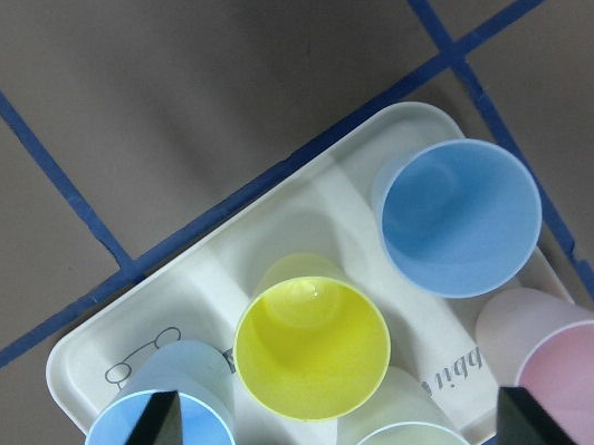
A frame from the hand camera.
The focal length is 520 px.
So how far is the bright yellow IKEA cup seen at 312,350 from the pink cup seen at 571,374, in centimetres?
15.3 cm
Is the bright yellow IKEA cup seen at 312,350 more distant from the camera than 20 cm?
Yes
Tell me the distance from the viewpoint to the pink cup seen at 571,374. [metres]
0.305 m
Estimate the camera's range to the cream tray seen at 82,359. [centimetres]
33.7 cm
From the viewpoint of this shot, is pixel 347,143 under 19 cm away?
No
